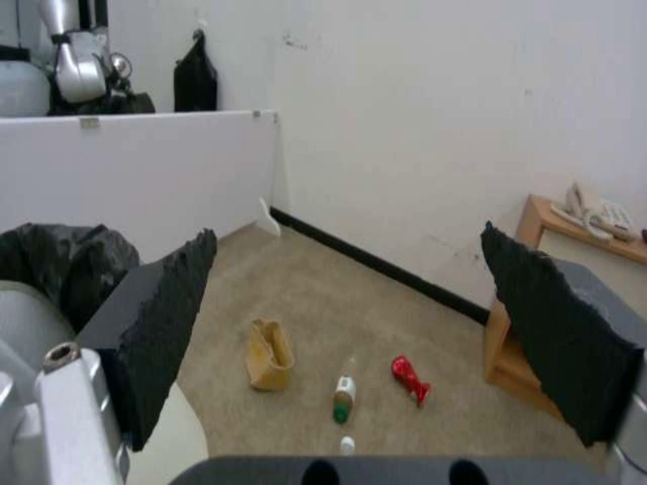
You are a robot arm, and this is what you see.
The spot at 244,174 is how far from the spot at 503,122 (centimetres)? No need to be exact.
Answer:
About 103 cm
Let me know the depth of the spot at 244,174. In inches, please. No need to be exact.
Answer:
About 56 in
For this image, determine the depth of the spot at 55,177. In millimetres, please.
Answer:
About 785 mm
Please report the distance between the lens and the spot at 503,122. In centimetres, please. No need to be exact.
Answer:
About 118 cm
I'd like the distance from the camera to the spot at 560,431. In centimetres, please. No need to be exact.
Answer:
About 95 cm
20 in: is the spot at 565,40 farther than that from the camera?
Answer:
Yes
